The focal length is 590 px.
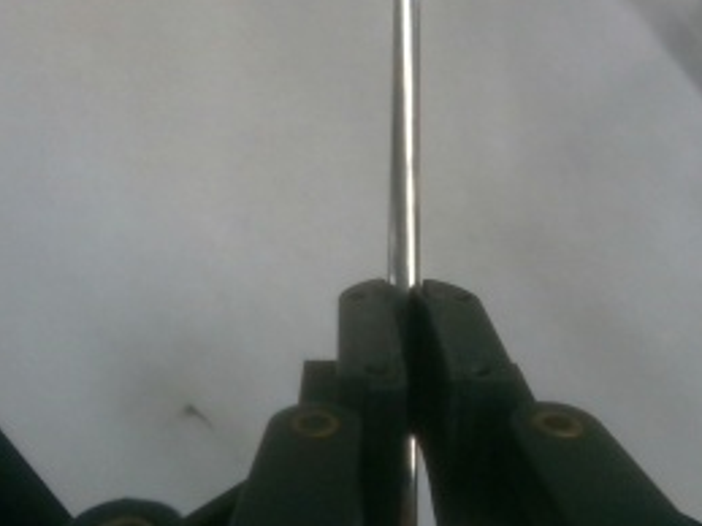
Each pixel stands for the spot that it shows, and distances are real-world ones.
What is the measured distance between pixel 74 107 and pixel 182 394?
0.089 m

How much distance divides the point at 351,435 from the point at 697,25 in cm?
18.1

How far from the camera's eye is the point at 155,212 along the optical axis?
172mm

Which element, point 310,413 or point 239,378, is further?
point 239,378

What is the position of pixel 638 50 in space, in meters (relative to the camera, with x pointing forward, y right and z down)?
(0.181, 0.087, -0.065)

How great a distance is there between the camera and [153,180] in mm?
173

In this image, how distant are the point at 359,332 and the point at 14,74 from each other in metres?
0.147

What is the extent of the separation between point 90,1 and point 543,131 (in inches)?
5.48

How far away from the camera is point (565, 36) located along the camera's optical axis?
0.180m

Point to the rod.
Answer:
[402, 112]

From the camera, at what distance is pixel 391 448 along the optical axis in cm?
7.5

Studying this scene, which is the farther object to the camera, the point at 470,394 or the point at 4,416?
the point at 4,416

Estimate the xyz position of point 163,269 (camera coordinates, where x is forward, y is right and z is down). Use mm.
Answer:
(171, -54, 2)

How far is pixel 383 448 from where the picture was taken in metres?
0.074

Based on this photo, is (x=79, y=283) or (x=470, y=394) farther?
(x=79, y=283)

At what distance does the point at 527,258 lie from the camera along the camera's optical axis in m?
0.176

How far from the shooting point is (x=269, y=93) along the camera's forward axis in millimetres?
176

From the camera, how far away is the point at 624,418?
17.4 centimetres
